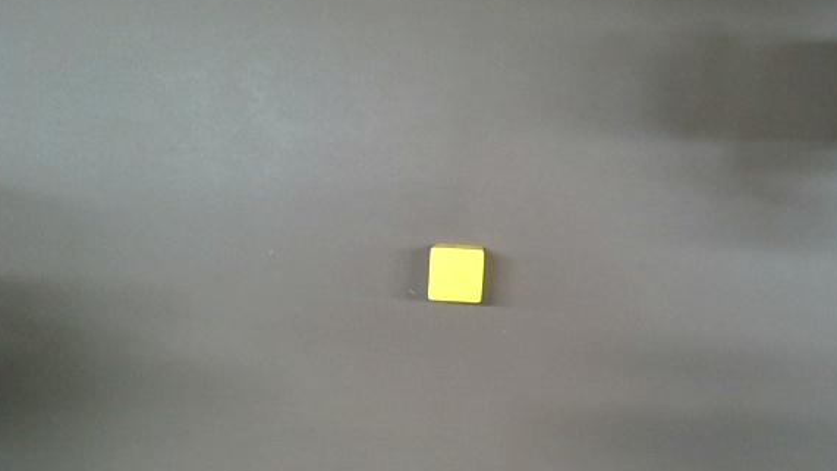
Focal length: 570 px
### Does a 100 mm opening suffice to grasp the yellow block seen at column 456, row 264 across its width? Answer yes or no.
Yes

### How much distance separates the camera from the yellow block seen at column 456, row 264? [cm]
51.6 cm

